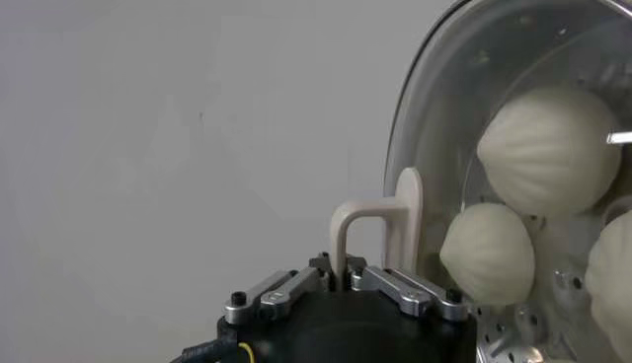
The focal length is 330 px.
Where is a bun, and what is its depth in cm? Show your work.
Position in the image: (548, 148)
Edge pixels: (526, 93), (580, 213)
Size in the image = √((580 - 526)² + (213 - 93)²) = 132 px
True size ≈ 7.2 cm
Distance = focal length · true size / size in the image = 330 · 7.2 / 132 = 18.0 cm
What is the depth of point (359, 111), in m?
0.483
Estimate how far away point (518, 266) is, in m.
0.220
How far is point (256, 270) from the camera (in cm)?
48.6
